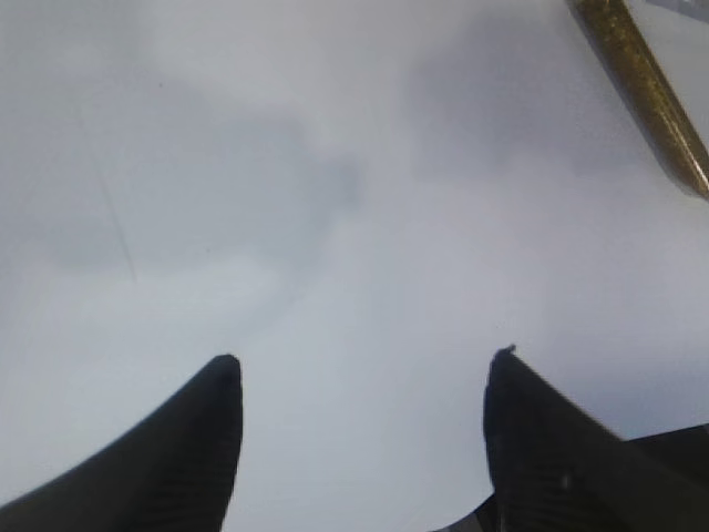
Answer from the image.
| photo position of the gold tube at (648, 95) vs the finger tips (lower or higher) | higher |
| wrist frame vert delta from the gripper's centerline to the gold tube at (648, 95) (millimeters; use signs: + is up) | 52 |
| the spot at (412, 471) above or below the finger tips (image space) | below |
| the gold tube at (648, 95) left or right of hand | right |
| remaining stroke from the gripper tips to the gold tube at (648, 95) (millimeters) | 117 |
